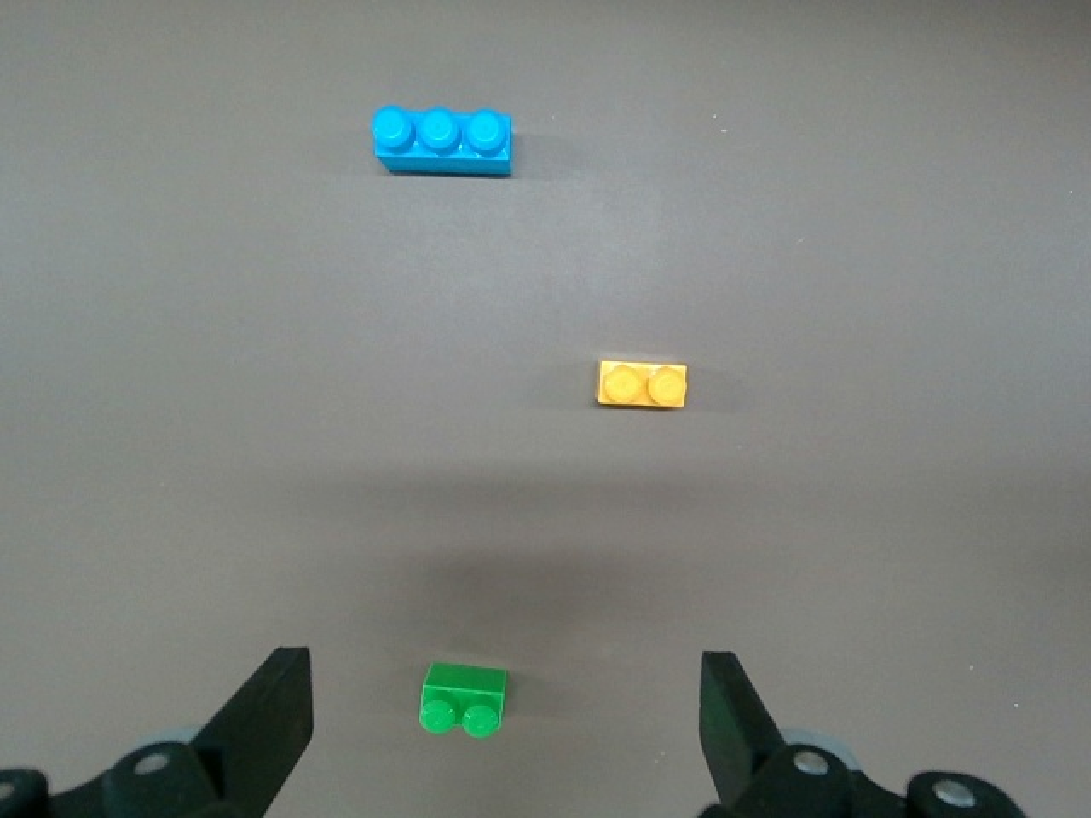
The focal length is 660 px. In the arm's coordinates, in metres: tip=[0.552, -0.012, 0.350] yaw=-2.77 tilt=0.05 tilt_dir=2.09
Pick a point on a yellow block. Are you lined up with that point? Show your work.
Yellow block: at (626, 382)
Going straight down, the gripper lands at: (534, 434)
Error right in the picture ≈ 0.067 m
Error up in the picture ≈ 0.043 m
Picture right, in the arm's axes = (cos(yaw), sin(yaw)) = (cos(-2.77), sin(-2.77)) = (-0.932, -0.363)
Picture up, in the arm's axes = (-sin(yaw), cos(yaw)) = (0.363, -0.932)
Move = error right * picture right + error up * picture up = 0.067 * (-0.932, -0.363) + 0.043 * (0.363, -0.932) = (-0.047, -0.064) m
Target = tip + move = (0.552, -0.012) + (-0.047, -0.064) = (0.505, -0.076) m
Length of the move = sqrt((-0.047)^2 + (-0.064)^2) = 0.079 m
Lined up (within 0.02 m)? 0.079 >= 0.02, so no
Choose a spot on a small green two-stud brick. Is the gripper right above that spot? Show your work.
Small green two-stud brick: at (461, 694)
Going straight down, the gripper lands at: (534, 434)
Error right in the picture ≈ -0.061 m
Error up in the picture ≈ -0.191 m
Picture right, in the arm's axes = (cos(yaw), sin(yaw)) = (cos(-2.77), sin(-2.77)) = (-0.932, -0.363)
Picture up, in the arm's axes = (-sin(yaw), cos(yaw)) = (0.363, -0.932)
Move = error right * picture right + error up * picture up = -0.061 * (-0.932, -0.363) + (-0.191) * (0.363, -0.932) = (-0.012, 0.200) m
Target = tip + move = (0.552, -0.012) + (-0.012, 0.200) = (0.540, 0.188) m
Length of the move = sqrt((-0.012)^2 + 0.200^2) = 0.200 m
Lined up (within 0.02 m)? 0.200 >= 0.02, so no
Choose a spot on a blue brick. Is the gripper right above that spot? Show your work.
Blue brick: at (437, 140)
Going straight down, the gripper lands at: (534, 434)
Error right in the picture ≈ -0.060 m
Error up in the picture ≈ 0.211 m
Picture right, in the arm's axes = (cos(yaw), sin(yaw)) = (cos(-2.77), sin(-2.77)) = (-0.932, -0.363)
Picture up, in the arm's axes = (-sin(yaw), cos(yaw)) = (0.363, -0.932)
Move = error right * picture right + error up * picture up = -0.060 * (-0.932, -0.363) + 0.211 * (0.363, -0.932) = (0.133, -0.175) m
Target = tip + move = (0.552, -0.012) + (0.133, -0.175) = (0.685, -0.187) m
Length of the move = sqrt(0.133^2 + (-0.175)^2) = 0.220 m
Lined up (within 0.02 m)? 0.220 >= 0.02, so no
